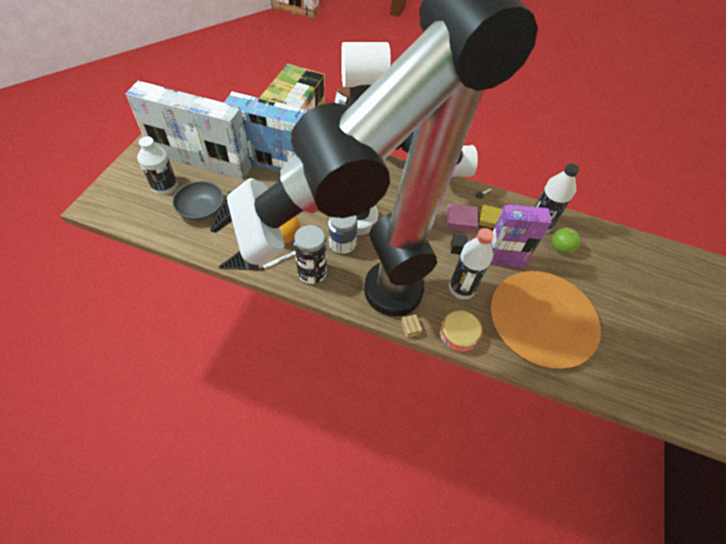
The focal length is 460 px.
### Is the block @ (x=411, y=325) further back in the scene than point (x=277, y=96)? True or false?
false

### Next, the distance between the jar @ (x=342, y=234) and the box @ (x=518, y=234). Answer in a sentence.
I'd say 38.7 cm.

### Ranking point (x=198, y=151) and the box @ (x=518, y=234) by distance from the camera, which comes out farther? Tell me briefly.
Point (x=198, y=151), I'd say.

